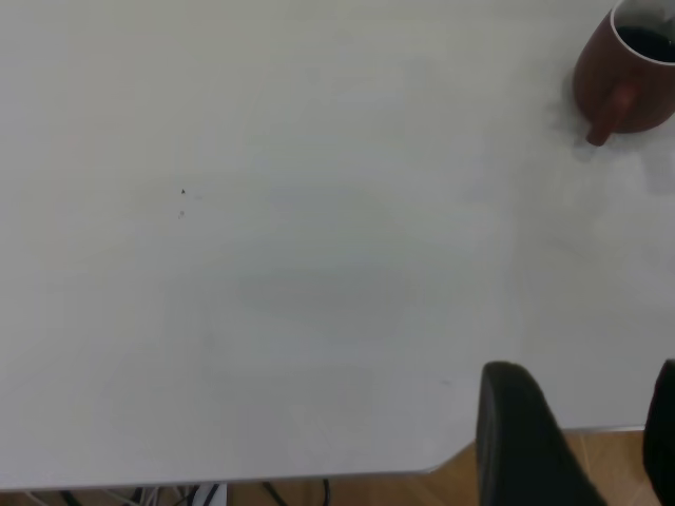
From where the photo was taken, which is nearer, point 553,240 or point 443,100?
point 553,240

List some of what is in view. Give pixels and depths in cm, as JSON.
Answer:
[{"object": "cup", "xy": [633, 67], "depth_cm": 49.9}]

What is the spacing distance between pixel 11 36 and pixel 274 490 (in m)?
0.97

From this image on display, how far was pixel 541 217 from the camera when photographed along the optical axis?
53.3 centimetres

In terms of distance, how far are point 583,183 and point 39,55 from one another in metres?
0.50

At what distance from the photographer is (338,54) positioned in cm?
60.5

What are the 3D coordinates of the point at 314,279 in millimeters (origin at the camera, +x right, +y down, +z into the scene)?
(-24, 15, 508)

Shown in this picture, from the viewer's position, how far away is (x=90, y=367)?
47.7cm

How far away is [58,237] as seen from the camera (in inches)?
20.53

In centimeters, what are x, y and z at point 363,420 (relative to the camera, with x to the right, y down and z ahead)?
(1.3, 11.4, 46.2)

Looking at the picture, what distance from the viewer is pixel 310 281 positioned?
1.664 ft

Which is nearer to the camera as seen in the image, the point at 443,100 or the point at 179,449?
the point at 179,449

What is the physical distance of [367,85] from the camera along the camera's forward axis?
58.9cm

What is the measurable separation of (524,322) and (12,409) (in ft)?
1.25

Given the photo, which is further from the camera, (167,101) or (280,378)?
(167,101)

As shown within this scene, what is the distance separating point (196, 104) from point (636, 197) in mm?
386

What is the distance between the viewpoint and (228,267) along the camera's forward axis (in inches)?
20.15

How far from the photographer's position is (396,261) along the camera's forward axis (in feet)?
1.69
